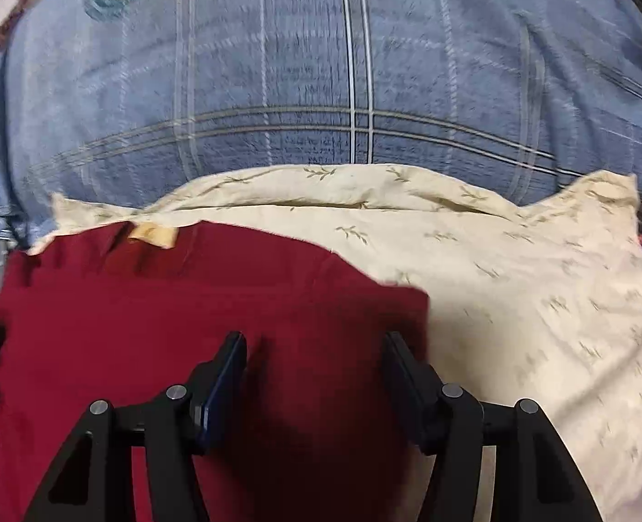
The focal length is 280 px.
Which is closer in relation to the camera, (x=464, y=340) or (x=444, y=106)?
(x=464, y=340)

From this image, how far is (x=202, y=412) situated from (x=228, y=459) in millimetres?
45

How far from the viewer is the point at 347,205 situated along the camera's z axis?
0.23 m

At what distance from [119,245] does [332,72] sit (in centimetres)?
23.7

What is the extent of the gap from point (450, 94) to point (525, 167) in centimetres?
9.7

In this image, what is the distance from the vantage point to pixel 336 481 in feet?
0.28

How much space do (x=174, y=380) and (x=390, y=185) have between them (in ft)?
0.69

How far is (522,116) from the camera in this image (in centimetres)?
17.4

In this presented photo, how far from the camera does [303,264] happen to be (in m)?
0.17

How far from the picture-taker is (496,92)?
17.0 centimetres

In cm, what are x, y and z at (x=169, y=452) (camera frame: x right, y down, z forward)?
(-3.6, 4.6, 4.9)

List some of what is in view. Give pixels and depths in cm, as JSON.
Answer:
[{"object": "tan label", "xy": [152, 232], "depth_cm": 20.6}]

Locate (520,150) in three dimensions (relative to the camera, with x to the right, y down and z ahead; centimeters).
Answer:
(17.9, -9.8, 19.0)

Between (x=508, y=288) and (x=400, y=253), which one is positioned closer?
(x=508, y=288)

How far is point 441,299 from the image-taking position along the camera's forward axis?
6.29 inches

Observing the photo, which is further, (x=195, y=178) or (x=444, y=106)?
(x=195, y=178)

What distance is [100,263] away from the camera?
0.624ft

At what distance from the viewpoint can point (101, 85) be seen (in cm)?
18.8
